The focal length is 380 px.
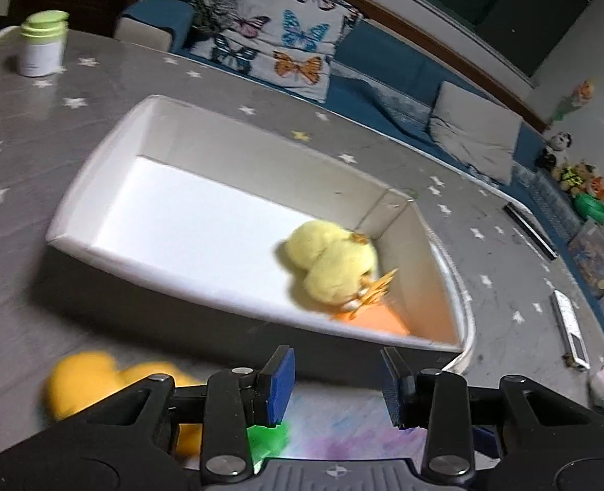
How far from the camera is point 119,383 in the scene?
0.534 feet

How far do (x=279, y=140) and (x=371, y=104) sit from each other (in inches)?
64.47

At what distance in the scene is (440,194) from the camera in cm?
61.0

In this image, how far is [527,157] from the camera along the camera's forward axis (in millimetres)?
2216

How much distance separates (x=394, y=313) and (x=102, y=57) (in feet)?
1.697

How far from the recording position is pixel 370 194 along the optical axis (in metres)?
0.381

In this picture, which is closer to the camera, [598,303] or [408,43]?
[598,303]

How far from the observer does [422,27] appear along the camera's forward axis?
2.172 meters

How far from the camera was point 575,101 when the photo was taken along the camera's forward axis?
2.113 meters

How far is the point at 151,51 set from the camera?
523 mm

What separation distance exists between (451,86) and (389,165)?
5.374ft

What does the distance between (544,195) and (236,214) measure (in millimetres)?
2404

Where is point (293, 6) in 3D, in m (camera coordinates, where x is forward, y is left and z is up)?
(1.385, 0.058, 1.006)

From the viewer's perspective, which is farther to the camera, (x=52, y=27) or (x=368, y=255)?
(x=52, y=27)

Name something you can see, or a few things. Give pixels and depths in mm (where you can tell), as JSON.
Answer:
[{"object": "white box", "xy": [94, 190], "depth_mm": 223}, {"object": "orange plush toy", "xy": [84, 380], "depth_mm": 156}, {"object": "orange comb-like clip", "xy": [375, 293], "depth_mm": 300}, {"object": "green cap", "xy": [46, 23]}, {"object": "remote", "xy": [570, 329], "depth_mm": 494}, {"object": "yellow plush duck", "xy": [331, 262], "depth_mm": 293}]

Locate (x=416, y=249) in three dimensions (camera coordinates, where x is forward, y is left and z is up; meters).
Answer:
(0.356, -0.109, -0.004)

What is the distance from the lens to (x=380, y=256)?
15.86 inches

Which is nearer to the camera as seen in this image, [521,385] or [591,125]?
[521,385]
